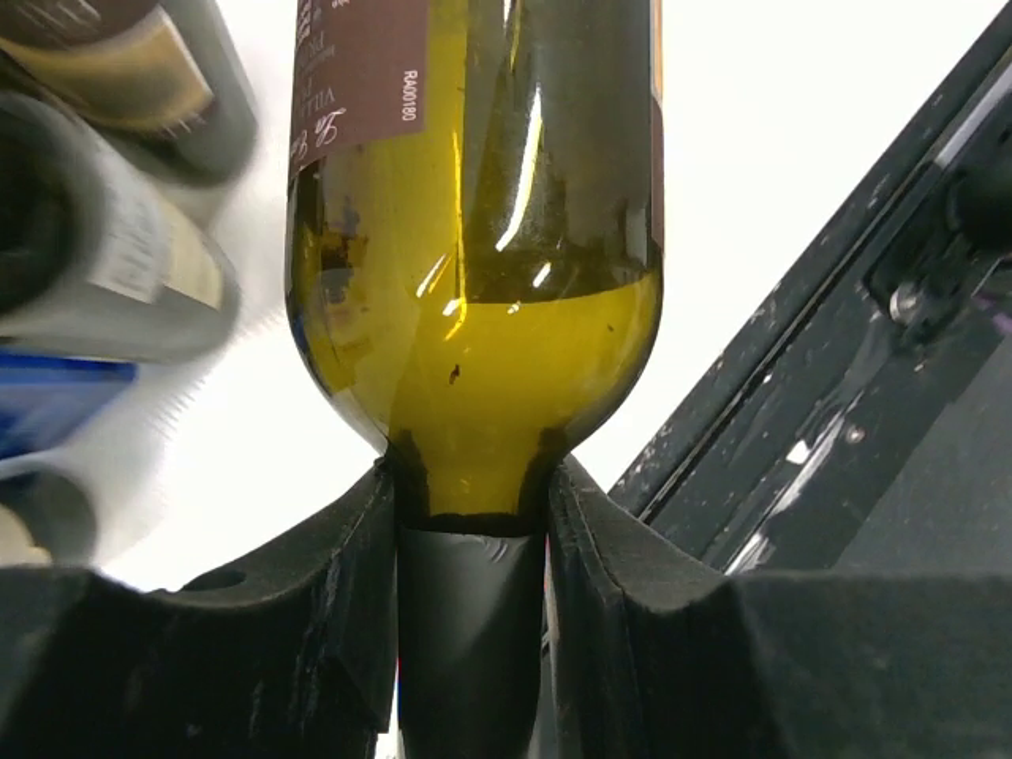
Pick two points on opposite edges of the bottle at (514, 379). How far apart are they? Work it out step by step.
True size: about 5.9 cm
Edge pixels: (317, 379), (634, 379)
Size in pixels = 634 - 317 = 317 px
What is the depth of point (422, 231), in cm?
9.6
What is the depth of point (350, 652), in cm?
8.2
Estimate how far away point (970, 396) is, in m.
0.443
